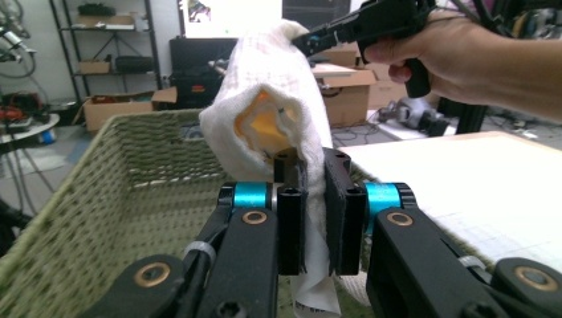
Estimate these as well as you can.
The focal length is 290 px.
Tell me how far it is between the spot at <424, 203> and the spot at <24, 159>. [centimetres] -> 252 centimetres
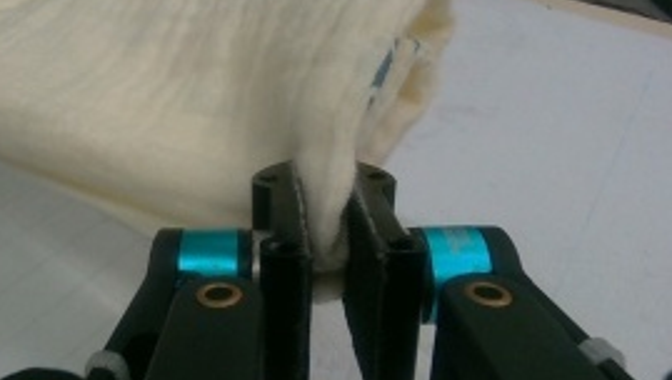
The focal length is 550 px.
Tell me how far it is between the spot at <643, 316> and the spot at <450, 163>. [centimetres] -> 9 centimetres
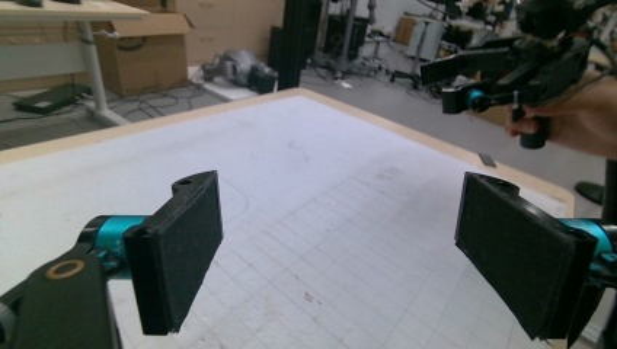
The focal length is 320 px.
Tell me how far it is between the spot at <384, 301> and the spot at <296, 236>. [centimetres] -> 10 centimetres
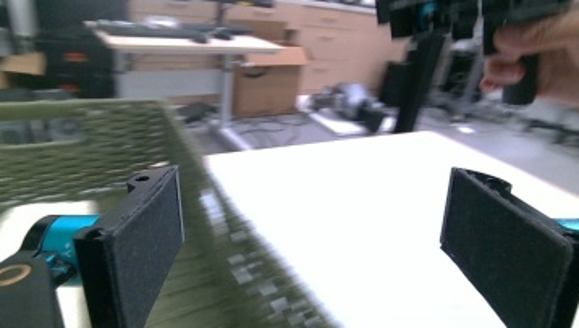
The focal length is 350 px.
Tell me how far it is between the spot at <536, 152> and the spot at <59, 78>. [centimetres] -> 375 centimetres
